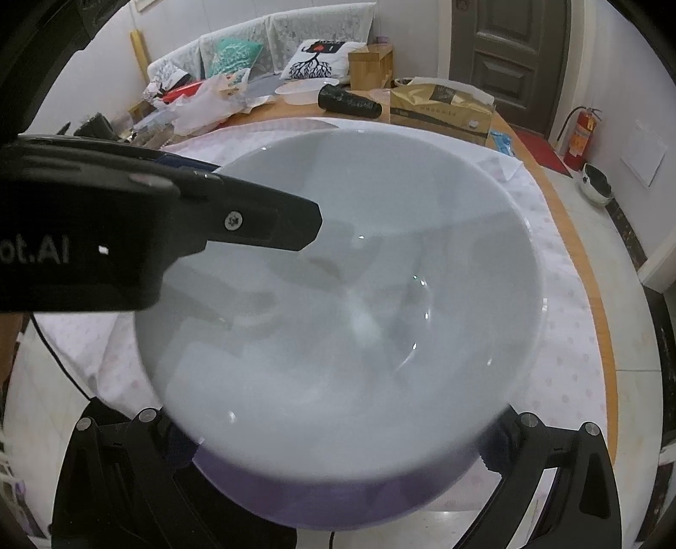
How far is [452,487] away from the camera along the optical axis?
0.107 meters

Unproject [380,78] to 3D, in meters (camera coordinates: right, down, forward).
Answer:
(0.168, -0.784, 0.824)

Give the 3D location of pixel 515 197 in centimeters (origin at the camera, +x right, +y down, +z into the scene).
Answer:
(20.3, -9.1, 24.3)

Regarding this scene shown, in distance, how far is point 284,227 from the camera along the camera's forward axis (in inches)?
3.17

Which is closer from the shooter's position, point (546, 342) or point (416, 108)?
point (546, 342)

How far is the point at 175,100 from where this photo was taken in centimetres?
39.4

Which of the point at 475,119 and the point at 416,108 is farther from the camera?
the point at 416,108

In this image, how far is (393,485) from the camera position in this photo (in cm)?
10.4

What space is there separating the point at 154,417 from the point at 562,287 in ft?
0.955

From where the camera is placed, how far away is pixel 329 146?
0.106m

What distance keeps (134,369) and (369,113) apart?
0.479 meters

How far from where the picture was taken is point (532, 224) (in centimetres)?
22.1

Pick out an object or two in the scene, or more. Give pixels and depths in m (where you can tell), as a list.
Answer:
- white bowl (359,304)
- purple bowl (338,501): 0.101 m

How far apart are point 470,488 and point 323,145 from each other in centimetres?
20.5

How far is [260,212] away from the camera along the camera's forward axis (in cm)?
7.0

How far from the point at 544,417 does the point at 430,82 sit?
0.438 meters

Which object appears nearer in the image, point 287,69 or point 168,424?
point 168,424

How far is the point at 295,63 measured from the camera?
3.563 ft
